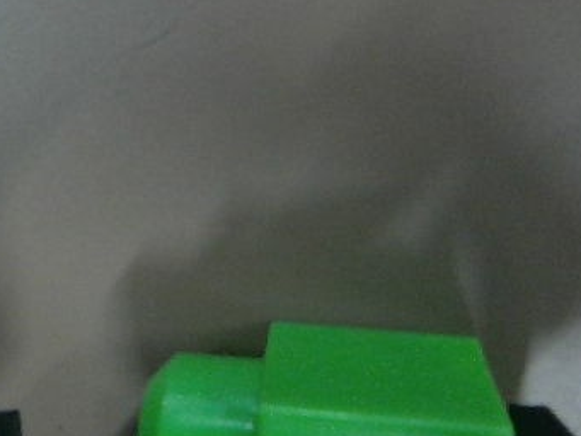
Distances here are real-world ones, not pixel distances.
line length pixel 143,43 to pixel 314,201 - 4.2 centimetres.
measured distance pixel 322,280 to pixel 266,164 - 2.4 centimetres.
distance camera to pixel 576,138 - 14.0 centimetres.
